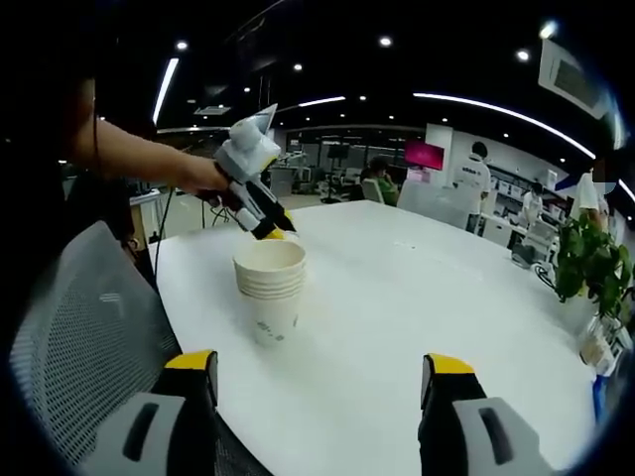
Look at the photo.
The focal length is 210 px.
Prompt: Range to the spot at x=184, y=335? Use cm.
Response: 22.1 centimeters

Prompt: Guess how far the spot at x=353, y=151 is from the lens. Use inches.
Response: 192.8 inches

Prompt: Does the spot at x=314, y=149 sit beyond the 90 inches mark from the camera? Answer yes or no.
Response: Yes

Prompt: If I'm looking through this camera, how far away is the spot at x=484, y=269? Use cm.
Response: 49.7 centimeters

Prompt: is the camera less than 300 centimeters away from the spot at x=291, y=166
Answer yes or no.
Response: No

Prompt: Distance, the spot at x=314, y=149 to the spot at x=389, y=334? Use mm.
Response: 5631 millimeters

